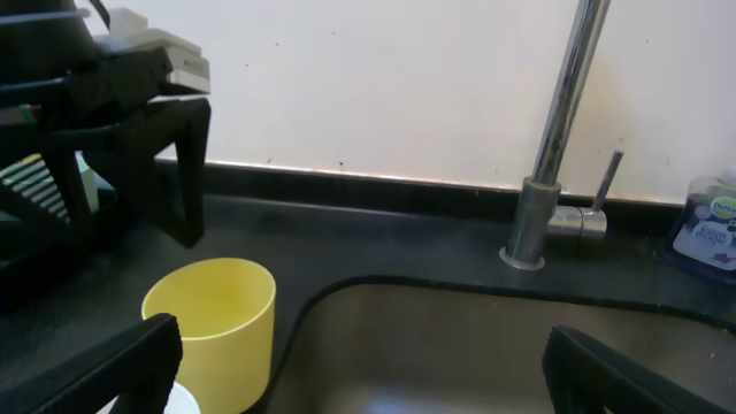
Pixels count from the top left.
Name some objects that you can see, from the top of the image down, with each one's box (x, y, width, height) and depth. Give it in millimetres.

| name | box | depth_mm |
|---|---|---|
| silver faucet | [499, 0, 124, 270] | 369 |
| soap bottle | [664, 166, 72, 120] | 396 |
| yellow cup | [141, 259, 135, 155] | 268 |
| metal sink | [267, 285, 469, 129] | 302 |

